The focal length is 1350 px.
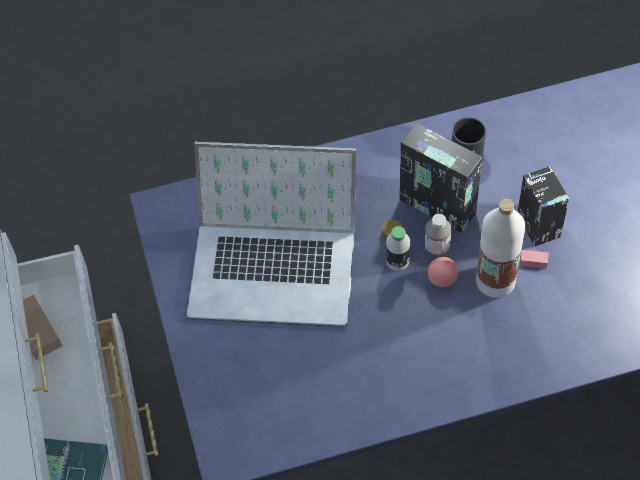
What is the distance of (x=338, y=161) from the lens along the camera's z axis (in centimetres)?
298.6

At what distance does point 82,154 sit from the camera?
13.854 ft

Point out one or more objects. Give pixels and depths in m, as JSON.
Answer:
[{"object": "box", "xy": [439, 176], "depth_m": 2.961}, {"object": "bottle", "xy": [500, 250], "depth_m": 2.829}]

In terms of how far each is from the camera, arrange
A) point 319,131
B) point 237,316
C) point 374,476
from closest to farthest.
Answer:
point 237,316 < point 374,476 < point 319,131

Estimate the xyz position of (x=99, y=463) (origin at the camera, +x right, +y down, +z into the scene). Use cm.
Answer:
(-52.8, 53.5, 323.6)

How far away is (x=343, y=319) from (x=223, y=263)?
30.8cm

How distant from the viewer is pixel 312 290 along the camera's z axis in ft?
9.892

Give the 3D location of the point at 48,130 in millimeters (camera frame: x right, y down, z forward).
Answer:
(-858, -346, 4276)

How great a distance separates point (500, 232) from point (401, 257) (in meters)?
0.287

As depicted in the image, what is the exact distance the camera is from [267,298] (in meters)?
3.009

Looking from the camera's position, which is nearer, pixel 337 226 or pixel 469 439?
pixel 337 226

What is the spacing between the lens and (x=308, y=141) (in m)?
4.215

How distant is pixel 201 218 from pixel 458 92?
1448mm

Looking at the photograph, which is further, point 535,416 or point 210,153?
point 535,416

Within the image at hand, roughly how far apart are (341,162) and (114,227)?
1.286 metres

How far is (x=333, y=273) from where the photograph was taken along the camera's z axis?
303.6 cm

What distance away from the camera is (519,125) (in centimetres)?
324.3

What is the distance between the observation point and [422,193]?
3.060 metres
